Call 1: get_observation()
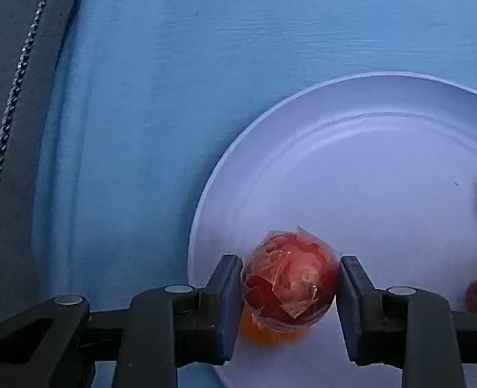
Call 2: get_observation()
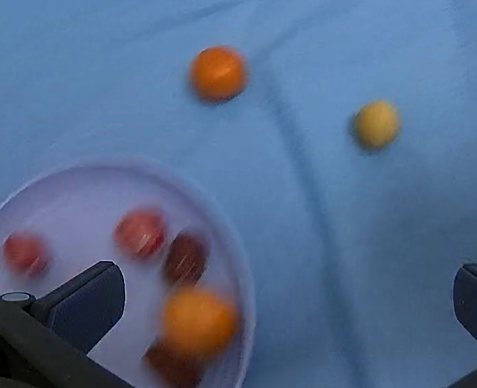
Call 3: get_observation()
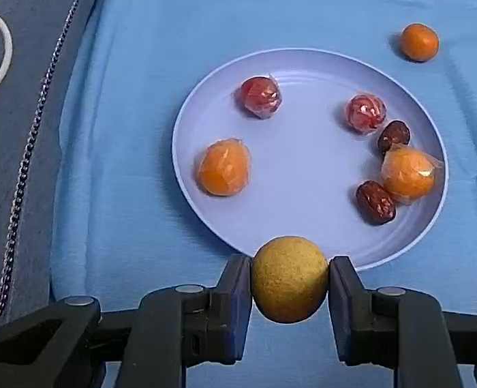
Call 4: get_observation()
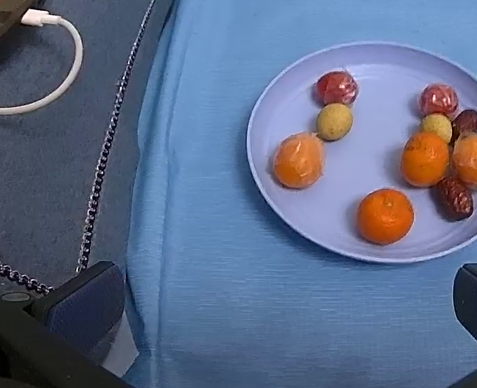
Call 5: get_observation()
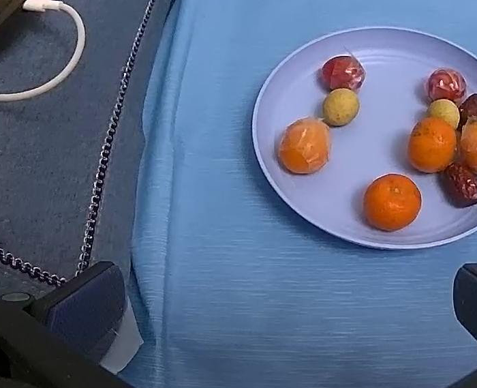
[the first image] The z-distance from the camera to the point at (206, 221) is 240 millimeters.
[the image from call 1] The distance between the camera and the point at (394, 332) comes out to 98 millimeters.
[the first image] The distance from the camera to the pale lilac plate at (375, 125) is 264 millimeters.
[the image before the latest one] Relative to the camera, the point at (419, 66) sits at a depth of 394 millimeters.
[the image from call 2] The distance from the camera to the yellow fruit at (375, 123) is 289 millimeters.
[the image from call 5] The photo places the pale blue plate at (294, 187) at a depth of 348 millimeters.
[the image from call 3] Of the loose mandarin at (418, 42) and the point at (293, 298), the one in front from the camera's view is the point at (293, 298).
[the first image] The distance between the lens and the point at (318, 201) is 254 millimeters.
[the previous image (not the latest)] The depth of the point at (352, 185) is 358 millimeters.
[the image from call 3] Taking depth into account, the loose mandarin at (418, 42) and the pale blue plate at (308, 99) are 133 millimeters apart.
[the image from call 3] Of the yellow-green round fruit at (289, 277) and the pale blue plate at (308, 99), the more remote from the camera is the pale blue plate.
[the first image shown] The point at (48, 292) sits 241 millimeters from the camera.
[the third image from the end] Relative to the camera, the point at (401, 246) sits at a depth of 322 millimeters.
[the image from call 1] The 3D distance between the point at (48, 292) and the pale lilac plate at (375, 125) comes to 192 millimeters.
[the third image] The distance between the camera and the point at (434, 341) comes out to 82 millimeters.
